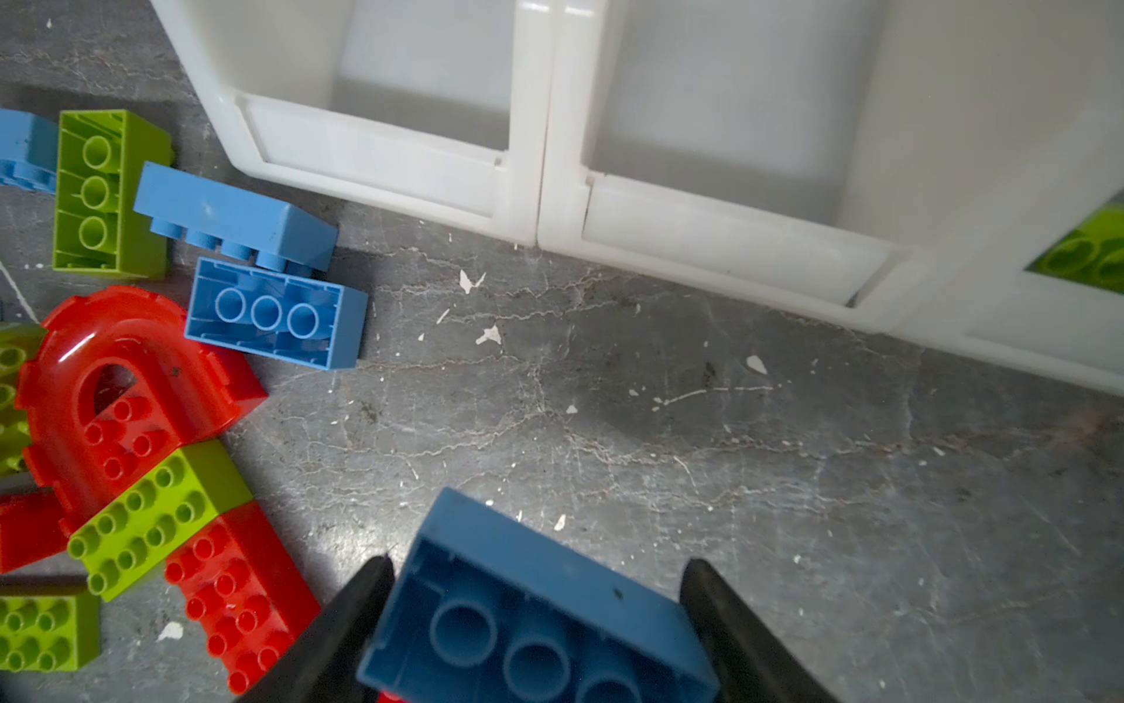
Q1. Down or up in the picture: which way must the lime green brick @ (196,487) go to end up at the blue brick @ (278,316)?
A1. up

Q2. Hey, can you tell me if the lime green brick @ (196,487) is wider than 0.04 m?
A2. no

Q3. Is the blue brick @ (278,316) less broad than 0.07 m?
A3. yes

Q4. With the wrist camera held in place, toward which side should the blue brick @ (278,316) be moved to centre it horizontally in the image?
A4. right

